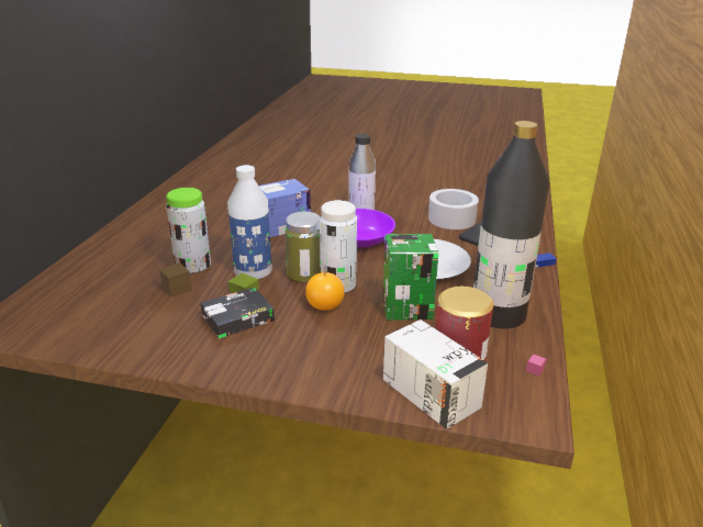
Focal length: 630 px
Estimate depth: point x=702, y=34. Measure in cm. A rough figure will do.
=> 132 centimetres
Distance between the block seen at x=536, y=365 and point x=550, y=217 please
Measure in cm. A rough figure will do.
=> 55 centimetres
depth of the box seen at x=410, y=276
Measure in cm. A rough figure will do.
=> 96 centimetres
